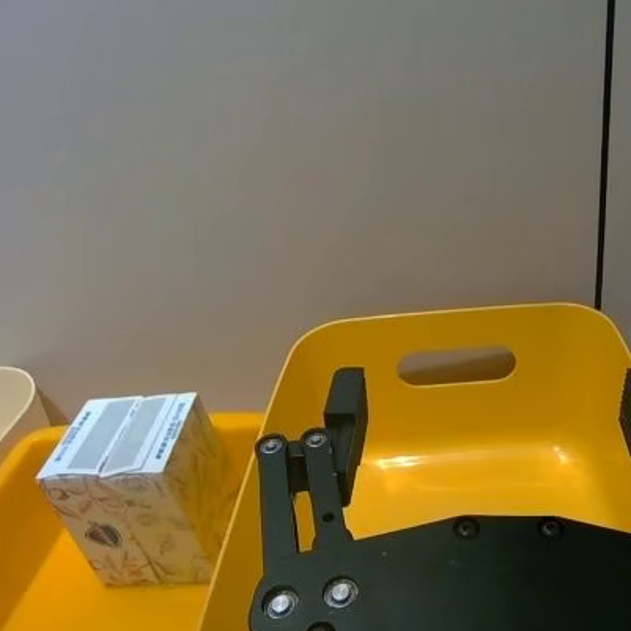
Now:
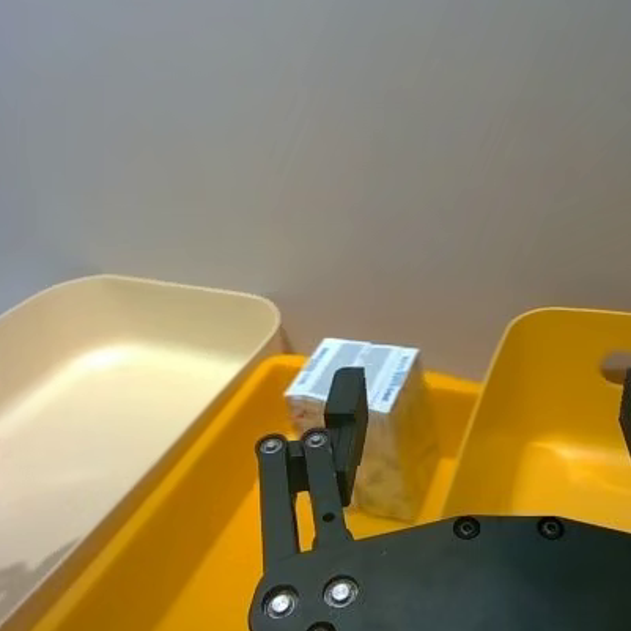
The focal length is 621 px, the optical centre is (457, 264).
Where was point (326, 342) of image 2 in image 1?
[89, 404]
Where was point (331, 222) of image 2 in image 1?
[80, 267]
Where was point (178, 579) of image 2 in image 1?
out of view
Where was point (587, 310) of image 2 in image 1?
[374, 318]
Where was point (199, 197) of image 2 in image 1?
out of view
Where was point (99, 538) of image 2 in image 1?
out of view
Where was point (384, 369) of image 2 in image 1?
[158, 422]
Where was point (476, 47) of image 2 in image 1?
[203, 59]
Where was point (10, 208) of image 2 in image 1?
out of view
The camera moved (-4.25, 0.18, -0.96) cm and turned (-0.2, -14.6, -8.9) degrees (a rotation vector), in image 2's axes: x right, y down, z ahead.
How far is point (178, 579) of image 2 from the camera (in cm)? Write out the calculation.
Match in image 1: out of view, so can't triangulate
Depth ~ 37.0 cm
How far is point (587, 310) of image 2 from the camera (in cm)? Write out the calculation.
Match in image 1: (374, 318)
Lens distortion: small
With the camera's turn undone = (374, 318) rotated by (0.2, 14.6, 8.9) degrees = (525, 315)
Parallax in x = 525 - 587 = -62 px
Pixels from centre = 525 - 457 = 68 px
Depth = (focal length * move right - pixels from centre * move ahead) / parallax = (621 * (-4.25) - 68 * (-0.96)) / (-62) = (-2639.25 - (-65.28)) / (-62) = -2573.97 / (-62) = 41.5 cm
